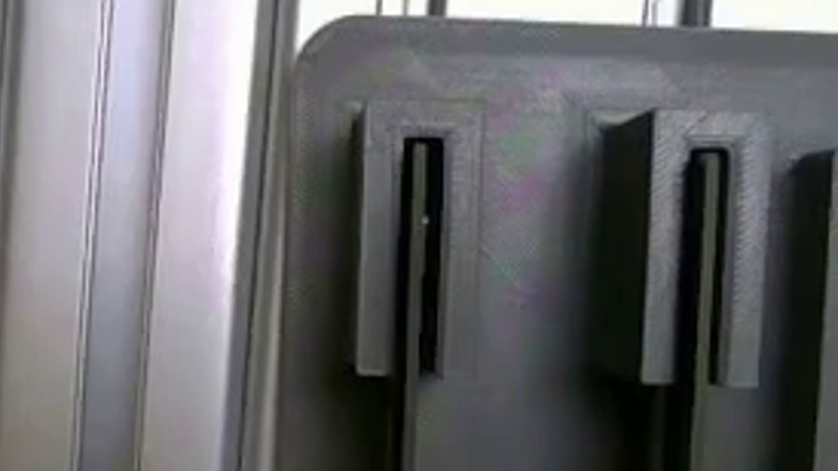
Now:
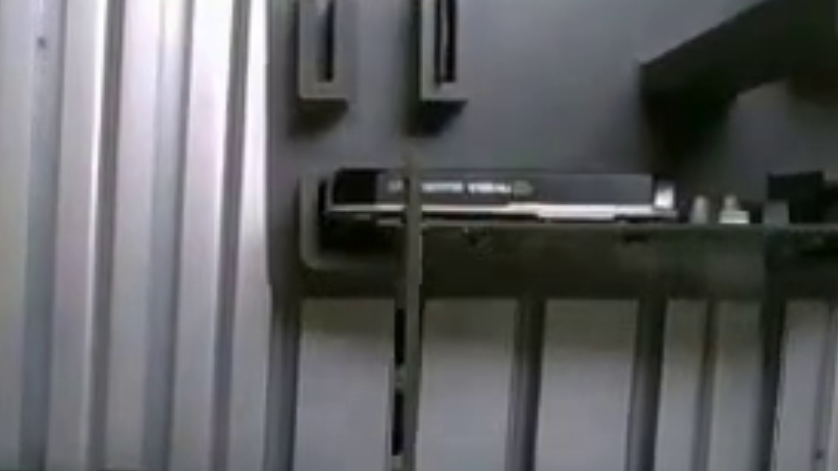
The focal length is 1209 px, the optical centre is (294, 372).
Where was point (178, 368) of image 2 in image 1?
out of view
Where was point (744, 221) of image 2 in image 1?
out of view
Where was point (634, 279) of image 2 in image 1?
out of view
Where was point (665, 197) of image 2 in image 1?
out of view
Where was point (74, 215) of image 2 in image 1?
out of view
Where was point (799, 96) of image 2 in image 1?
out of view
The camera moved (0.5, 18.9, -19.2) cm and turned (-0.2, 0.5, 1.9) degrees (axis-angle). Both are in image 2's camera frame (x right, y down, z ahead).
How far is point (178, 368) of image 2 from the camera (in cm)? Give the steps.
In image 1: out of view, so can't triangulate
Depth ~ 38.5 cm
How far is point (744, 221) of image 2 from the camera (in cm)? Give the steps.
In image 1: out of view, so can't triangulate
Depth ~ 30.5 cm
